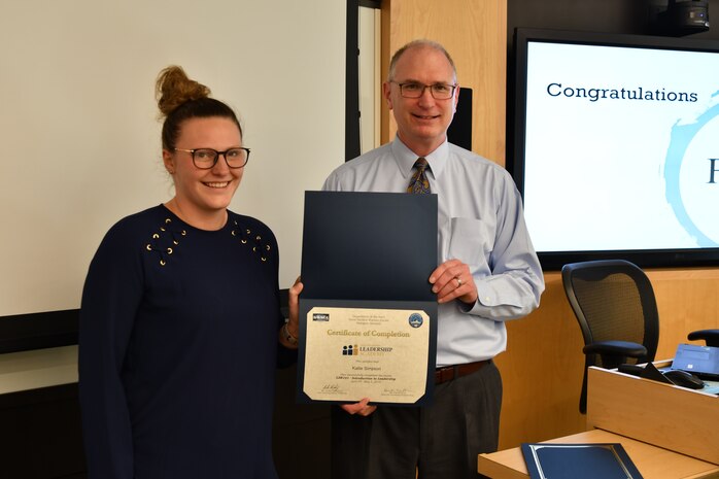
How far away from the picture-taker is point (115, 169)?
2406 millimetres

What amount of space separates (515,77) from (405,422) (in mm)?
2359

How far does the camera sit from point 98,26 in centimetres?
234

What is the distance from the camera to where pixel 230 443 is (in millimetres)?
1705

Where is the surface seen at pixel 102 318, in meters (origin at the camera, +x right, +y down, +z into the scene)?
(-0.57, 0.18, 1.58)

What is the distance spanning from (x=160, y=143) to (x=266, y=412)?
3.76ft

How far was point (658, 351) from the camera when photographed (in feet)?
13.5

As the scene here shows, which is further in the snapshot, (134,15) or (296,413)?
(296,413)

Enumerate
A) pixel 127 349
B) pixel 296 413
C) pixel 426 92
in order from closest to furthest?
1. pixel 127 349
2. pixel 426 92
3. pixel 296 413

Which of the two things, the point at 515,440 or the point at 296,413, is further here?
the point at 515,440

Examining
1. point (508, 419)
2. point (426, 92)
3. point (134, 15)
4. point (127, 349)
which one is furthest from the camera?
point (508, 419)

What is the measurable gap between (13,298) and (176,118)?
0.88 m

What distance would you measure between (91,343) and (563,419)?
3.10 m

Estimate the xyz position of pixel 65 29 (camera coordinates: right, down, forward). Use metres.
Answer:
(-0.93, -0.67, 2.26)

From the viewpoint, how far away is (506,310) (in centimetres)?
206

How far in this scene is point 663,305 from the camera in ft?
13.4

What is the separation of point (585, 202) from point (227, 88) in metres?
2.22

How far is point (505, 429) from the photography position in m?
3.88

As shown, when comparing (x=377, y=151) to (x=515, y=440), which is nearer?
(x=377, y=151)

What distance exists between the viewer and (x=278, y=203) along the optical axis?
2883mm

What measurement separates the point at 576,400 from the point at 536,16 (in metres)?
2.20

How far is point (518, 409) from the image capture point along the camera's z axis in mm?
3916

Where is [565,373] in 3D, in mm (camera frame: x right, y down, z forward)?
(1151, 750, 3979)
